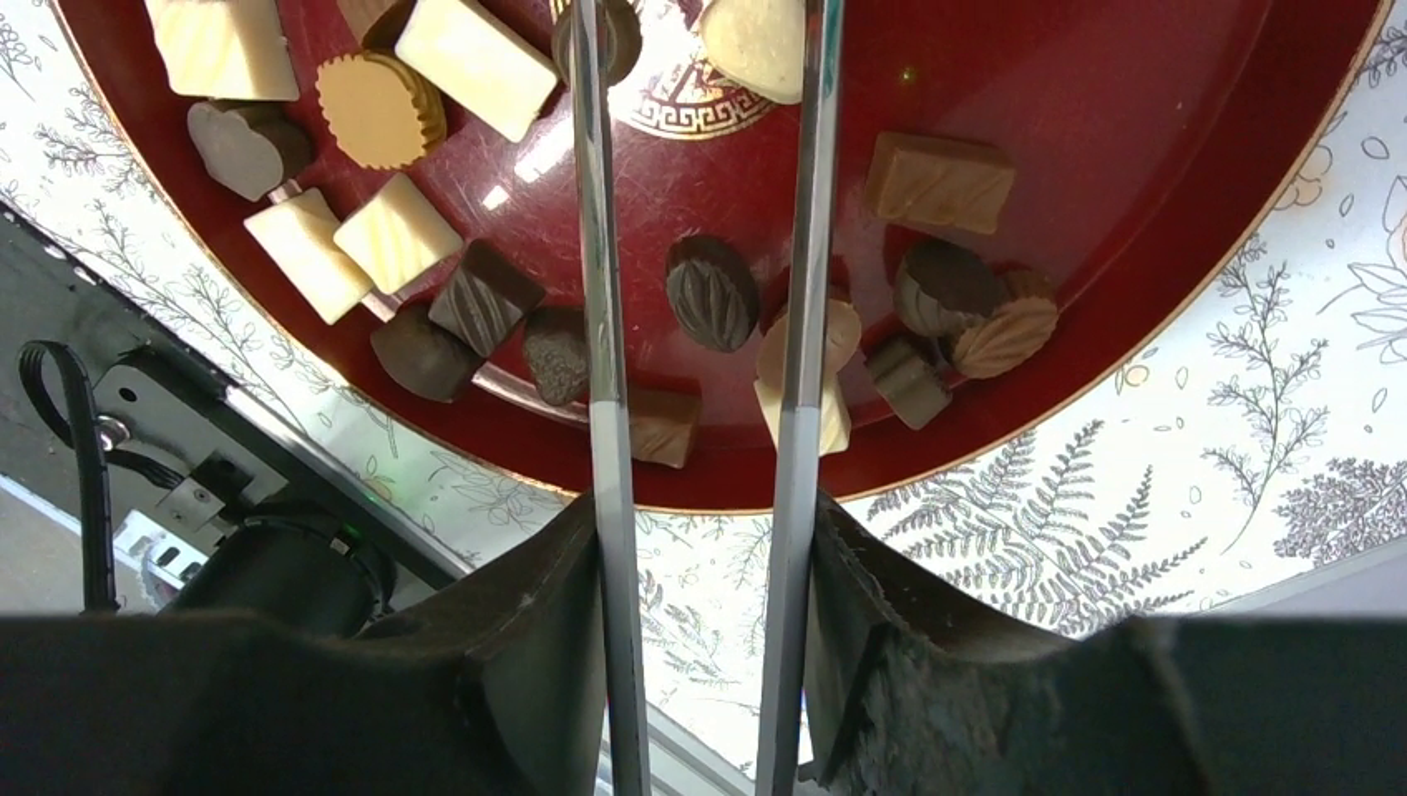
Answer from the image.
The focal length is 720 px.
Does the chocolate seen at (710, 286) measure less than 5 cm from side to side? Yes or no? Answer: Yes
So how long's the chocolate seen at (710, 286) (cm)? Answer: It measures roughly 3.6 cm.
Could you tell me how far apart the red plate seen at (1150, 103) and the chocolate seen at (710, 286) really are (cm)? Answer: It comes to 12.4 cm.
